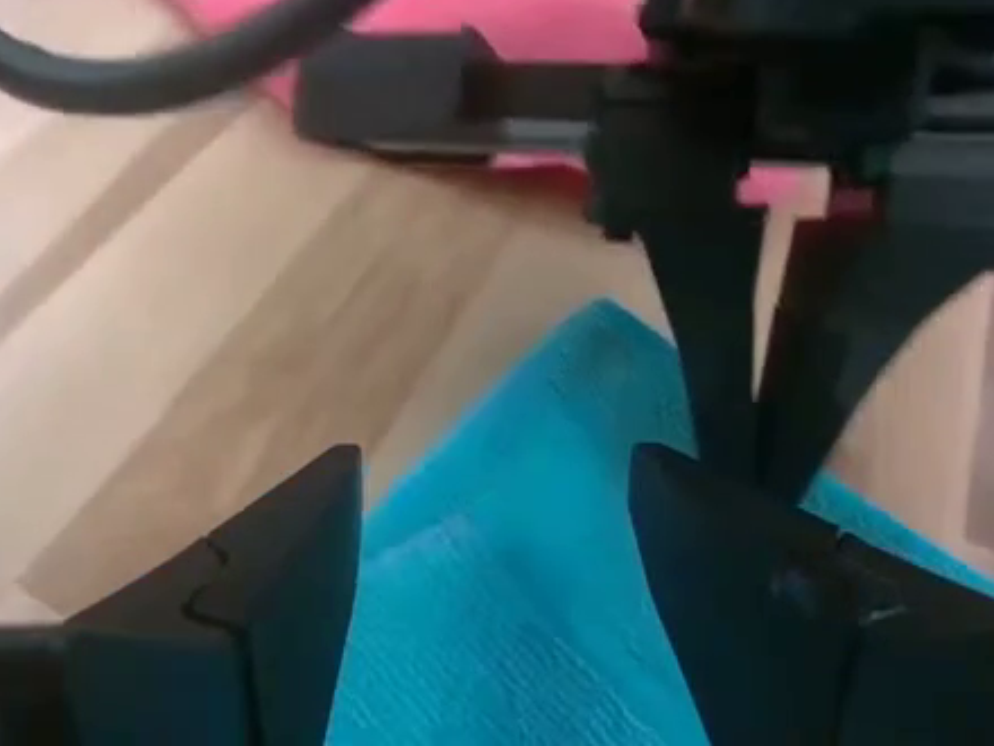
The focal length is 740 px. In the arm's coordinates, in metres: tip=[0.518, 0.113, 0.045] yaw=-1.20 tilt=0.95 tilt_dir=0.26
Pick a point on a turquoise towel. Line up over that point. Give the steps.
Turquoise towel: at (507, 652)
Spot straight below the gripper: (441, 571)
Offset right in the image ≈ 0.013 m
Offset up in the image ≈ -0.016 m
Image right, in the arm's axes = (cos(yaw), sin(yaw)) = (cos(-1.20), sin(-1.20)) = (0.362, -0.932)
Image up, in the arm's axes = (-sin(yaw), cos(yaw)) = (0.932, 0.362)
Move = offset right × image right + offset up × image up = 0.013 × (0.362, -0.932) + (-0.016) × (0.932, 0.362) = (-0.010, -0.018) m
Goal = tip + move = (0.518, 0.113) + (-0.010, -0.018) = (0.508, 0.095) m
Distance to move = √((-0.010)² + (-0.018)²) = 0.021 m
Lined up before the move (within 0.02 m)? 0.021 ≥ 0.02, so no
